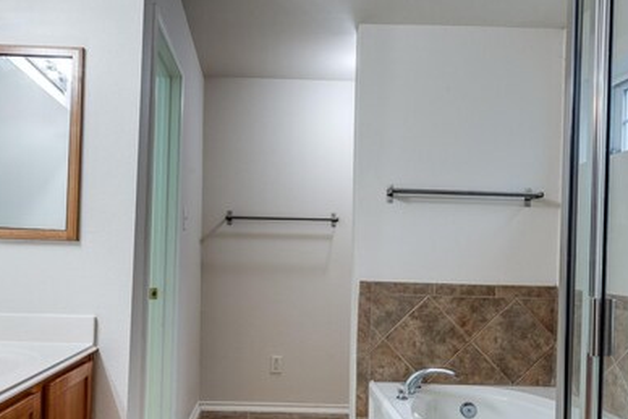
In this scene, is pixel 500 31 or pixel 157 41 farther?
pixel 500 31

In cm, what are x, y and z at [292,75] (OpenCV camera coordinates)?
(-17, -95, 346)

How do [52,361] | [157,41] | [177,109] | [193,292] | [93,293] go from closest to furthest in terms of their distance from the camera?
[52,361] → [93,293] → [157,41] → [177,109] → [193,292]

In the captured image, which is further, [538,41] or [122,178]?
[538,41]

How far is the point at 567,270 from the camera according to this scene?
141cm

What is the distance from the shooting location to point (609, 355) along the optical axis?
1.30m

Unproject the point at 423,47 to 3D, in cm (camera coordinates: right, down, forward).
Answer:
(60, -90, 282)

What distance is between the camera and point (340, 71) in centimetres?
343

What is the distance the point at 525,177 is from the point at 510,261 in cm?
48

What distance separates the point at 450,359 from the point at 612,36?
176 centimetres

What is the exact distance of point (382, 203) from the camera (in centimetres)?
270

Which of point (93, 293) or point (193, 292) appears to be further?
point (193, 292)

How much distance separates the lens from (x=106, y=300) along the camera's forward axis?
157 centimetres

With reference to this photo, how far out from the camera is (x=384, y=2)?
2.58 m

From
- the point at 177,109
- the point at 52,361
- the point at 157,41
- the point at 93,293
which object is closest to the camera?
the point at 52,361

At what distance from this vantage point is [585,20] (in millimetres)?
1486

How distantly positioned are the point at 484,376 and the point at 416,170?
1219mm

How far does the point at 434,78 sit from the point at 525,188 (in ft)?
2.66

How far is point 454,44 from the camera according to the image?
283 centimetres

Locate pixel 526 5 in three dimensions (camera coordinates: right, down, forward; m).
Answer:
(1.09, -1.04, 2.65)

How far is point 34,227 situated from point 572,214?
5.77 feet

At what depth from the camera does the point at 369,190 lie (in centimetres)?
270

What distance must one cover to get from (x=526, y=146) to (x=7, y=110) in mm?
2584
